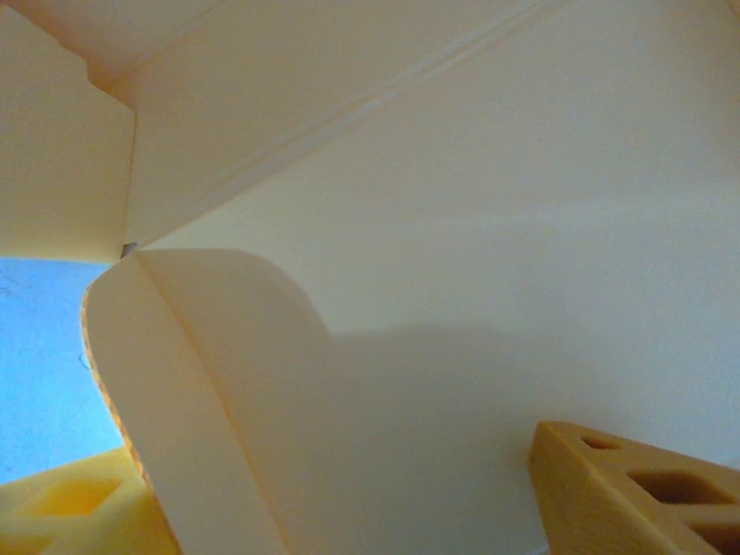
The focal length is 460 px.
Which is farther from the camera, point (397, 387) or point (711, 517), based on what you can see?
point (397, 387)

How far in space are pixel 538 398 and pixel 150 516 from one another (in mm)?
76

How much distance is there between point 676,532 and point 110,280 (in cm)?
10.6

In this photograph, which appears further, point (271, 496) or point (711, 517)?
point (271, 496)

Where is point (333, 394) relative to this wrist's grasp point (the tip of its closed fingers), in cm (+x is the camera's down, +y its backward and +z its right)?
(-0.9, -0.9, -0.8)

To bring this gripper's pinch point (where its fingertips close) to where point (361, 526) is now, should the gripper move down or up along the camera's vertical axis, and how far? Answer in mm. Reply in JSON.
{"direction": "down", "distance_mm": 20}

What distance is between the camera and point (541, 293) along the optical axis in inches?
3.83

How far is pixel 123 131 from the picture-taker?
106 millimetres

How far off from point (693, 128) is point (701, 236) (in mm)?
23

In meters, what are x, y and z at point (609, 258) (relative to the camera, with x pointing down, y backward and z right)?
(-0.004, -0.096, 0.052)

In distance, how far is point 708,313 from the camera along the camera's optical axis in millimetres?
93

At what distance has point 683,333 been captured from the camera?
0.09 meters

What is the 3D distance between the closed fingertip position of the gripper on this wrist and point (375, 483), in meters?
0.01

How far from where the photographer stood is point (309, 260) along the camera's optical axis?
0.10 meters

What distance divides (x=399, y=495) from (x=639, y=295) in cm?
6.7

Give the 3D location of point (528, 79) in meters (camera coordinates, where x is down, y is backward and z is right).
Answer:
(-0.044, -0.099, 0.036)

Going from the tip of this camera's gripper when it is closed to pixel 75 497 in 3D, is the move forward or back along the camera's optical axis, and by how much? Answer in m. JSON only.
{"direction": "back", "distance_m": 0.020}

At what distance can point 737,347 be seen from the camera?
9.3 cm

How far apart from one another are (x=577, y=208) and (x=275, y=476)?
0.09 m

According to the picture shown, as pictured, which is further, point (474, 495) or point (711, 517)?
point (474, 495)

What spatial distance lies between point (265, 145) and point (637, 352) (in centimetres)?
9.3

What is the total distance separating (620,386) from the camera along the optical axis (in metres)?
0.10

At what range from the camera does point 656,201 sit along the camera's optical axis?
95 millimetres

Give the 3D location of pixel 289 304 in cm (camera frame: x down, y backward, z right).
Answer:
(0.6, -10.3, -1.7)

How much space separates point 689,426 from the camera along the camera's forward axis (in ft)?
0.31
